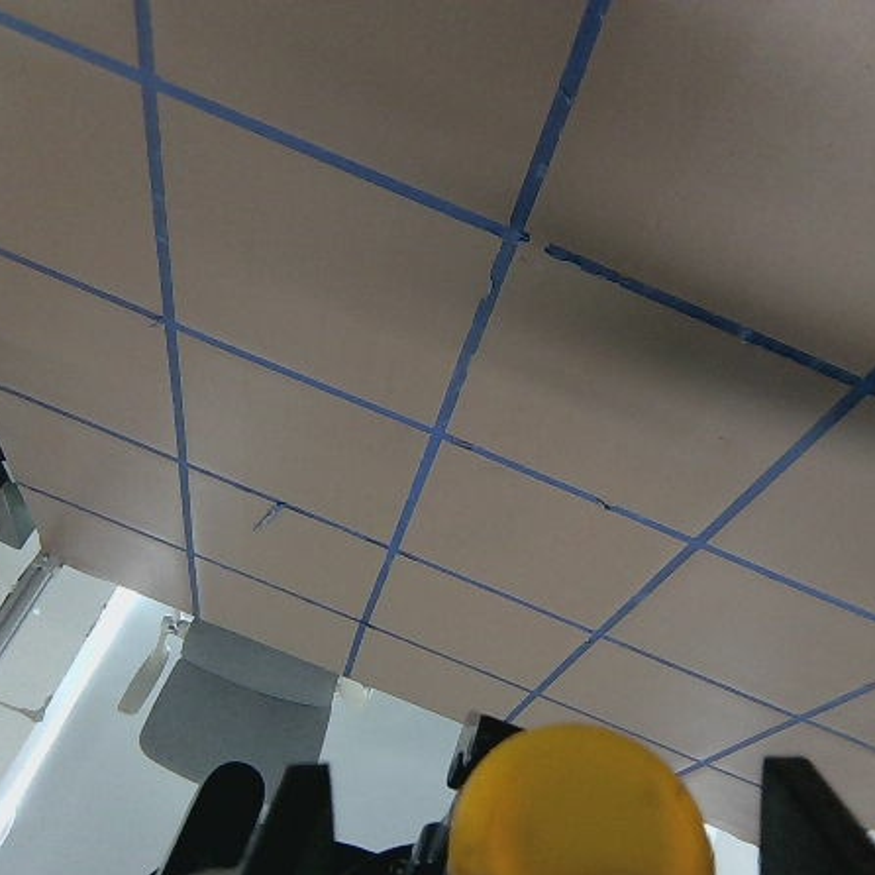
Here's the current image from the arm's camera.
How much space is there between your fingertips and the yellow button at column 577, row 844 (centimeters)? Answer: 3.2 cm
